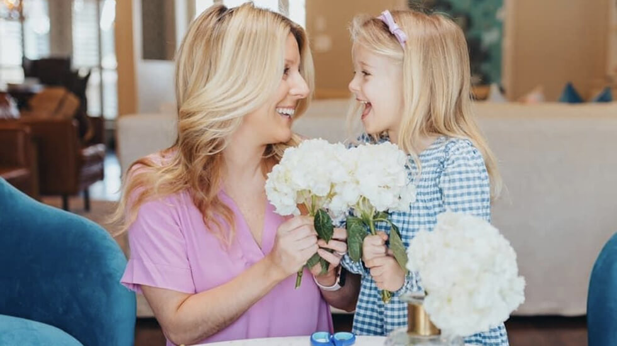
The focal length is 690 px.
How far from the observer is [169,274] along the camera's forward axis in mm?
1417

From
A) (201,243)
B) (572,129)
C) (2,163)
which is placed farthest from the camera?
(2,163)

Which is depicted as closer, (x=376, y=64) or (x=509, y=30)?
(x=376, y=64)

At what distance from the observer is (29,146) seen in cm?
492

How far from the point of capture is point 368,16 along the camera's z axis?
1.76 m

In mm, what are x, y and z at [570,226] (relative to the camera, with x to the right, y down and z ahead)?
(1199, 243, 3176)

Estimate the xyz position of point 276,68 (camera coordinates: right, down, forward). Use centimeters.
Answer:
(-7, -22, 145)

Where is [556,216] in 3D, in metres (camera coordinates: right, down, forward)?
(1.13, 0.20, 3.16)

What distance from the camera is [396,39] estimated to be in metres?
1.62

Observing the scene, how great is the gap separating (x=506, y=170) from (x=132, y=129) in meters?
1.67

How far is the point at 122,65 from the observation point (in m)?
6.68

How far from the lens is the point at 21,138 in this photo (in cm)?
485

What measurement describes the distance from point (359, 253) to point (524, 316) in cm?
248

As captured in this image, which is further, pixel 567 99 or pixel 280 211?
pixel 567 99

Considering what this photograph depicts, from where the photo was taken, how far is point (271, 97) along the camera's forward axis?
1465mm

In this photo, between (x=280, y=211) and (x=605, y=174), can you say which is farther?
(x=605, y=174)

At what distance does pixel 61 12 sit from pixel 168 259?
417 inches

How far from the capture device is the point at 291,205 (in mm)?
1177

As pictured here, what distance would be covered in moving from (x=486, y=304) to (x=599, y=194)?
8.52 ft

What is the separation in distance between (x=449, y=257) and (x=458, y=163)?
2.46 ft

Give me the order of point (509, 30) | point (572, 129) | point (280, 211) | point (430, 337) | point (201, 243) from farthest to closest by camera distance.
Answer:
point (509, 30) → point (572, 129) → point (201, 243) → point (280, 211) → point (430, 337)

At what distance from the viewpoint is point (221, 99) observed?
4.70ft

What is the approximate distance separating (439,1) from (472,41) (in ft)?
2.10
